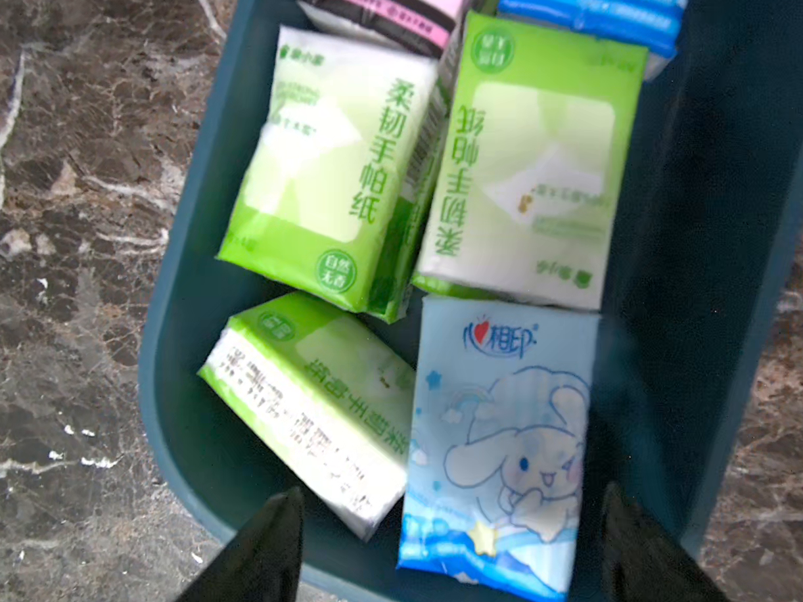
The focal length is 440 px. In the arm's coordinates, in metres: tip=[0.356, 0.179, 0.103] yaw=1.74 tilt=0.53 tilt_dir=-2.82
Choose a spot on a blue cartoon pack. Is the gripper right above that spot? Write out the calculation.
Blue cartoon pack: at (503, 357)
Spot straight below the gripper: (458, 458)
Error right in the picture ≈ 0.013 m
Error up in the picture ≈ 0.026 m
Picture right, in the arm's axes = (cos(yaw), sin(yaw)) = (cos(1.74), sin(1.74)) = (-0.168, 0.986)
Picture up, in the arm's axes = (-sin(yaw), cos(yaw)) = (-0.986, -0.168)
Move = error right · picture right + error up · picture up = 0.013 · (-0.168, 0.986) + 0.026 · (-0.986, -0.168) = (-0.028, 0.008) m
Goal = tip + move = (0.356, 0.179) + (-0.028, 0.008) = (0.328, 0.187) m
Distance to move = √((-0.028)² + 0.008²) = 0.029 m
Lined up (within 0.02 m)? 0.029 ≥ 0.02, so no
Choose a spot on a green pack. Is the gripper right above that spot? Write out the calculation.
Green pack: at (315, 382)
Spot straight below the gripper: (458, 458)
Error right in the picture ≈ -0.046 m
Error up in the picture ≈ 0.017 m
Picture right, in the arm's axes = (cos(yaw), sin(yaw)) = (cos(1.74), sin(1.74)) = (-0.168, 0.986)
Picture up, in the arm's axes = (-sin(yaw), cos(yaw)) = (-0.986, -0.168)
Move = error right · picture right + error up · picture up = -0.046 · (-0.168, 0.986) + 0.017 · (-0.986, -0.168) = (-0.009, -0.048) m
Goal = tip + move = (0.356, 0.179) + (-0.009, -0.048) = (0.347, 0.131) m
Distance to move = √((-0.009)² + (-0.048)²) = 0.049 m
Lined up (within 0.02 m)? 0.049 ≥ 0.02, so no
